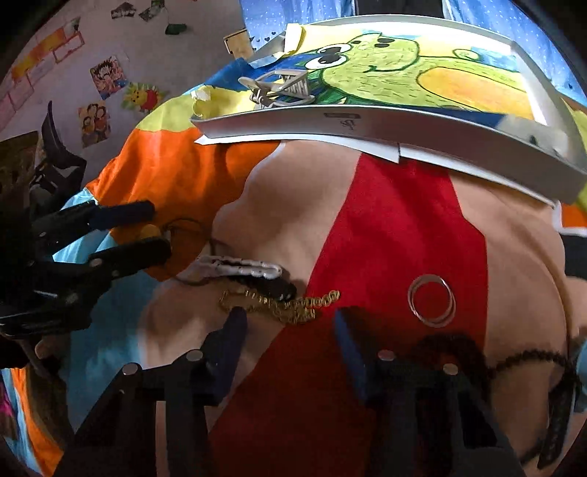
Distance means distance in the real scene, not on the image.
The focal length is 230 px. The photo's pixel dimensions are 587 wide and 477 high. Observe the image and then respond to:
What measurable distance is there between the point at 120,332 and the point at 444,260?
224 mm

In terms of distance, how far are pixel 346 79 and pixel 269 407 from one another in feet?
0.839

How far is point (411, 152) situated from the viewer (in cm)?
11.9

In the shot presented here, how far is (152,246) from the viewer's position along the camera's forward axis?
0.117 metres

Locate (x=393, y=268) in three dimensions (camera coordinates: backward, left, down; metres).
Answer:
(-0.122, -0.061, 0.008)

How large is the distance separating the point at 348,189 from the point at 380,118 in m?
0.053

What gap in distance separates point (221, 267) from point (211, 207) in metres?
0.061

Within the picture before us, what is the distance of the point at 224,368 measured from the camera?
73 millimetres

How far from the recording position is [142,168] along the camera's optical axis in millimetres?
293

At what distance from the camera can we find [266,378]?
0.099m

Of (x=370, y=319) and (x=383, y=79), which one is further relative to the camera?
(x=383, y=79)

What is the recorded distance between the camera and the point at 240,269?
13.8cm

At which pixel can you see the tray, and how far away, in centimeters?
(403, 127), 10.0 centimeters

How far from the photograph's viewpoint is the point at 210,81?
0.201 meters

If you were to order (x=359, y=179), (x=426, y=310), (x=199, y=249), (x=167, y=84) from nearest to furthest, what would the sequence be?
(x=426, y=310) < (x=359, y=179) < (x=199, y=249) < (x=167, y=84)

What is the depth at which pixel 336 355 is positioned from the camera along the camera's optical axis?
0.106 m

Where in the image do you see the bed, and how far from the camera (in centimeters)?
(385, 228), 12.8 centimeters

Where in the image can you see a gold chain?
(282, 304)

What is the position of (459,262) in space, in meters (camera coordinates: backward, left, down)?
(-0.108, -0.103, 0.004)

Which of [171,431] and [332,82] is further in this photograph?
[332,82]
